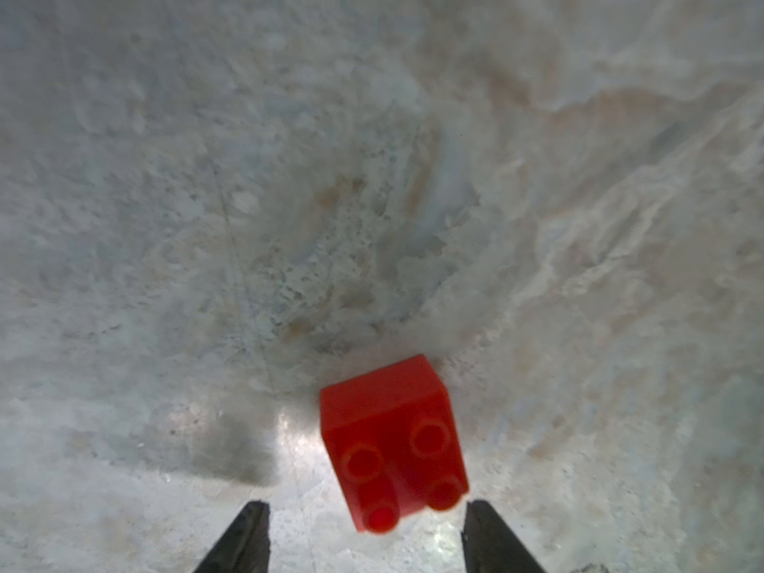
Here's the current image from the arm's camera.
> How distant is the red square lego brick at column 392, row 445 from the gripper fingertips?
2.6 centimeters
